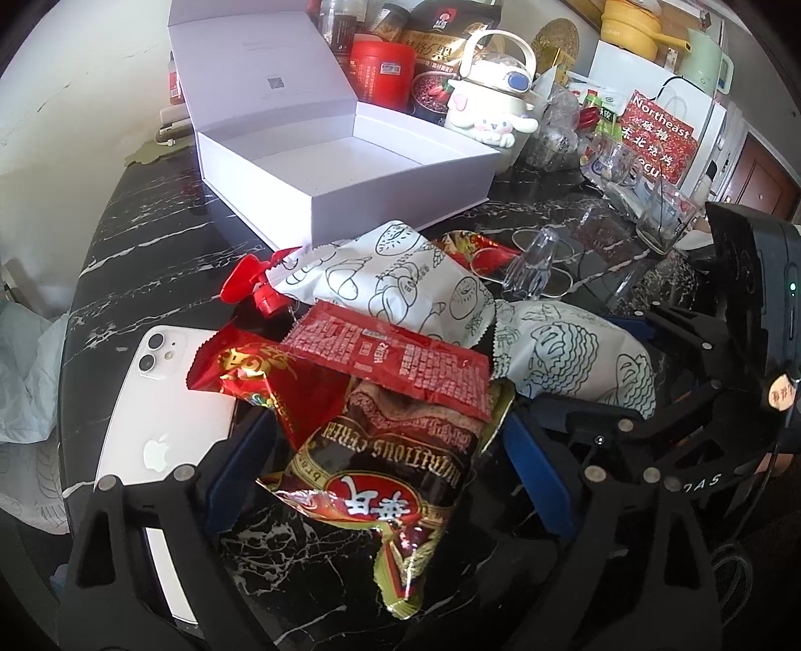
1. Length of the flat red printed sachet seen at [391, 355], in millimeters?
74 millimeters.
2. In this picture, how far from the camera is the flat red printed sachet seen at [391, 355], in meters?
0.105 meters.
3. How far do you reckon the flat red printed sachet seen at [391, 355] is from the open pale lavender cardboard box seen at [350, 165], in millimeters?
272 millimeters.
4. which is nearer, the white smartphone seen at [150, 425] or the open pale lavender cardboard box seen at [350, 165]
The white smartphone.
